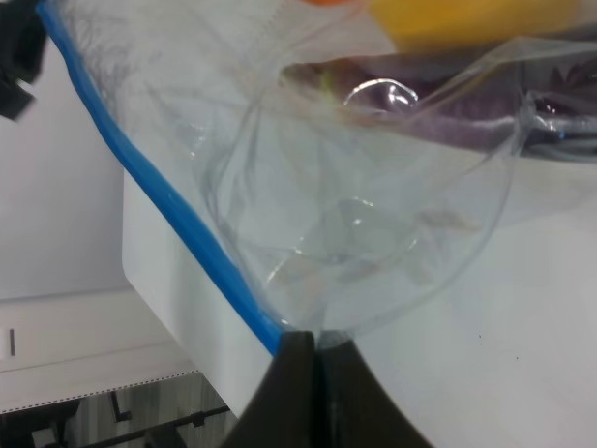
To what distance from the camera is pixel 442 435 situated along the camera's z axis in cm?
29.7

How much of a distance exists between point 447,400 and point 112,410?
2.871 m

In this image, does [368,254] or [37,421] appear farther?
[37,421]

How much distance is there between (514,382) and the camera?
261mm

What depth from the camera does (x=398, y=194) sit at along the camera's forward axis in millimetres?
310

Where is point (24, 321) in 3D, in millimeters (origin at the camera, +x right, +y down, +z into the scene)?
(-622, 222, 1333)

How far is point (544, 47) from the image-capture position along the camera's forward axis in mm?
242

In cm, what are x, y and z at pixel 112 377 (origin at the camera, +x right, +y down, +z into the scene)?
(-49.8, 41.2, 157.0)

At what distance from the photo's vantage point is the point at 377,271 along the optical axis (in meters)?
0.327

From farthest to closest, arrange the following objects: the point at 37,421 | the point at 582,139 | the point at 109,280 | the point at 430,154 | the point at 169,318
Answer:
1. the point at 37,421
2. the point at 109,280
3. the point at 169,318
4. the point at 430,154
5. the point at 582,139

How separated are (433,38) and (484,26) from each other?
0.028 meters

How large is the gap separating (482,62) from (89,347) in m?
1.406

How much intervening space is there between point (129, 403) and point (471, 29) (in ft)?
8.948

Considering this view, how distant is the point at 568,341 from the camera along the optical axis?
0.240 meters

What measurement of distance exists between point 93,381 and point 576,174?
1.524 metres

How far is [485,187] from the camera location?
0.270 meters

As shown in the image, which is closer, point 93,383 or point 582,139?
point 582,139

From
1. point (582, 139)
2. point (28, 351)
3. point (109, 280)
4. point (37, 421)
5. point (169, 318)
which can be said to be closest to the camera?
point (582, 139)

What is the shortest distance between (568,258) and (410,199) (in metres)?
0.087

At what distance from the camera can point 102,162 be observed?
0.814 metres

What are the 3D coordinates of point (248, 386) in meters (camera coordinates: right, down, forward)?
(-0.040, 0.129, 0.464)

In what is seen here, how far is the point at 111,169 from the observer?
828 millimetres

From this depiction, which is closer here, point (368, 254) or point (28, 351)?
point (368, 254)
